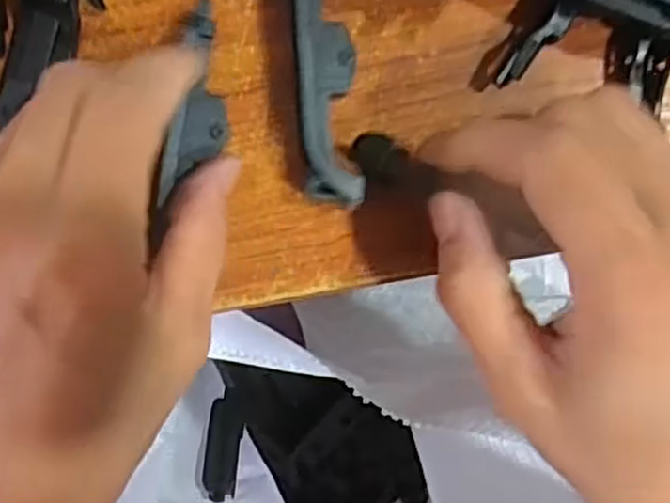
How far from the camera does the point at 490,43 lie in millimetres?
228

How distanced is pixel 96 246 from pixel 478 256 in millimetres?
93

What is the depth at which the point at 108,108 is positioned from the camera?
16.3 cm

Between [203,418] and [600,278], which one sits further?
[203,418]

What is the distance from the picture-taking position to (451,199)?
0.641ft

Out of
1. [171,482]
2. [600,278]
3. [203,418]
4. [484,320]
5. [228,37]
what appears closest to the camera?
[600,278]

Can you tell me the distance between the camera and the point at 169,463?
36.9 cm

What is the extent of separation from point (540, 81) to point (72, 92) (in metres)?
0.14

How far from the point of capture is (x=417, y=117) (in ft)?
0.75

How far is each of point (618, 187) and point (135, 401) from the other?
0.12 meters

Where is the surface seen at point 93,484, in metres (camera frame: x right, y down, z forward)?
(-0.056, 0.053, 0.165)

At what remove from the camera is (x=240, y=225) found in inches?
8.87

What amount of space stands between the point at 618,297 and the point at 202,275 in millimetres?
97

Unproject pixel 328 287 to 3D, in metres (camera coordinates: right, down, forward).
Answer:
(-0.003, 0.011, 0.228)

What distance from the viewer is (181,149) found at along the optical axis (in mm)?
211

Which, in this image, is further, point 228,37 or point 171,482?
point 171,482

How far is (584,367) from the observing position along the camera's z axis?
0.17 m

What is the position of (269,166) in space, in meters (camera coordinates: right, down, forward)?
(-0.020, -0.025, 0.226)

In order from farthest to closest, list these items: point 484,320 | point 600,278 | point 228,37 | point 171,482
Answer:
point 171,482
point 228,37
point 484,320
point 600,278

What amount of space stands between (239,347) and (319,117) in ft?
0.43

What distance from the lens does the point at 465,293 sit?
0.618 feet

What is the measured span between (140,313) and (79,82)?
0.180ft
